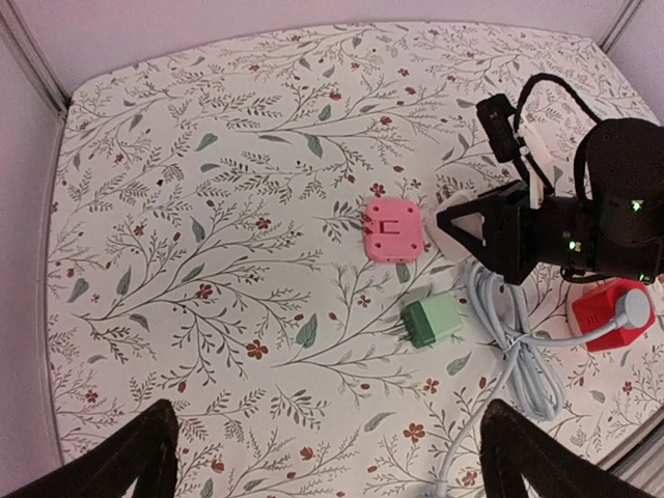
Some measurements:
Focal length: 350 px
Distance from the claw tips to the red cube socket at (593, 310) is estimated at 31.5cm.
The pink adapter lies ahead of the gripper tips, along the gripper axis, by 26.4cm.
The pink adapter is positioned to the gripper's right.
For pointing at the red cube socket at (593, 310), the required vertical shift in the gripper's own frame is down.
